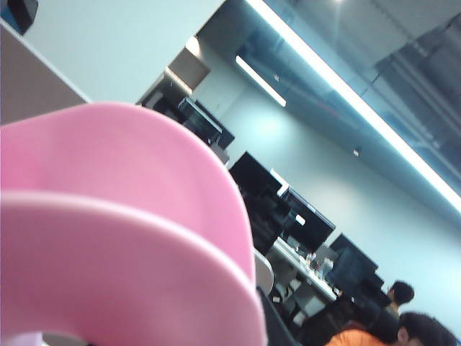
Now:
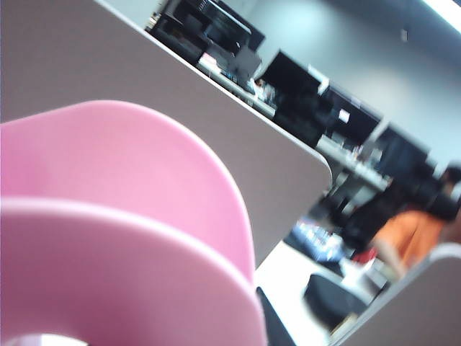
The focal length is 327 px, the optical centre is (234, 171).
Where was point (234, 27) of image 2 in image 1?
[207, 126]
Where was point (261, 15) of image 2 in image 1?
[232, 118]
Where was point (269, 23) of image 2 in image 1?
[239, 126]
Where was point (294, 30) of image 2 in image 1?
[262, 137]
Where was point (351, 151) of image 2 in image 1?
[304, 257]
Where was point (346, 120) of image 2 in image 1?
[301, 225]
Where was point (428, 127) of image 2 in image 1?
[376, 240]
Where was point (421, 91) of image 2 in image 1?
[370, 206]
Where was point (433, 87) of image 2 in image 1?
[380, 204]
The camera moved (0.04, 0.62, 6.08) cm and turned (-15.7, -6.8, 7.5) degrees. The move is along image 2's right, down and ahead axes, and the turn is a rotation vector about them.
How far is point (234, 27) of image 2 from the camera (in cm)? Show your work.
In image 1: (207, 126)
Lens distortion: small
With the camera's turn undone = (207, 126) rotated by (15.7, 6.8, -7.5) degrees = (233, 31)
Disparity in y = 31 - 27 = 4 px, too small to triangulate
Depth by eye ≈ 286.7 cm
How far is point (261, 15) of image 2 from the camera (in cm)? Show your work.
In image 1: (232, 118)
Lens distortion: small
With the camera's turn undone = (232, 118) rotated by (15.7, 6.8, -7.5) degrees = (259, 17)
Disparity in x = 259 - 261 = -2 px, too small to triangulate
Depth by eye ≈ 505.2 cm
